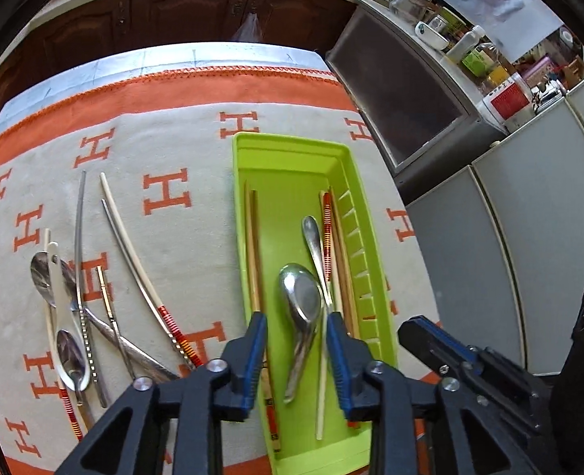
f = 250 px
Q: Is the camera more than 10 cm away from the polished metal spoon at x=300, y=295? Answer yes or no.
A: yes
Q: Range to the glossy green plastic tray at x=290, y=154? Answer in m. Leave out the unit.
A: 0.238
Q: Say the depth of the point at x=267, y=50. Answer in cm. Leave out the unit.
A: 35.7
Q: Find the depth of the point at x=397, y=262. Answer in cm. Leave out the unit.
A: 26.8
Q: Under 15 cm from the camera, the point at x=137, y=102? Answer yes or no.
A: no
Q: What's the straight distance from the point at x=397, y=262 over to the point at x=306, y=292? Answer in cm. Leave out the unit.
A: 13.2
